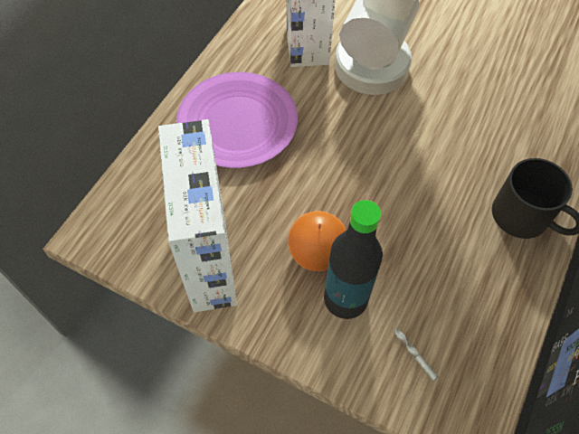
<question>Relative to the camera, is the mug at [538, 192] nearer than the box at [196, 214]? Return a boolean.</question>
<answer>false</answer>
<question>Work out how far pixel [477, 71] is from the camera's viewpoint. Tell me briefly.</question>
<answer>The z-distance from the camera to pixel [477, 71] is 40.6 inches.</answer>
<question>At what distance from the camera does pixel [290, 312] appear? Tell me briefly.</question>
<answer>The camera's distance to pixel [290, 312] comes out to 32.2 inches.</answer>
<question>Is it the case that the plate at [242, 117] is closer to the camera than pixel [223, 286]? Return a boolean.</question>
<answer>false</answer>
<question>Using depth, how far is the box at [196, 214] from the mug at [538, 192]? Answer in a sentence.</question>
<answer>Measured in 3D, the distance from the box at [196, 214] to the mug at [538, 192] is 20.6 inches.</answer>
